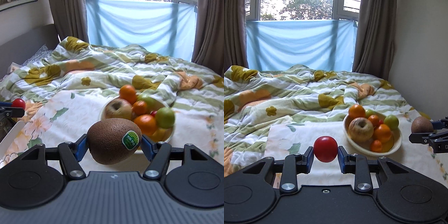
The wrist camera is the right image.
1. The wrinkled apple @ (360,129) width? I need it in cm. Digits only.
7.3
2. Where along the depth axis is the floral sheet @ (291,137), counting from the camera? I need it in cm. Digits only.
36.9
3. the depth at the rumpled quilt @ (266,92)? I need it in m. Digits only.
0.792
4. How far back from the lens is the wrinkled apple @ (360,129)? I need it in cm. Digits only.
33.0
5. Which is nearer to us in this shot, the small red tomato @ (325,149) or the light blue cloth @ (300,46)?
small red tomato
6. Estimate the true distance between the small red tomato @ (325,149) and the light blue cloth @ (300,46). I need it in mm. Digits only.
1450
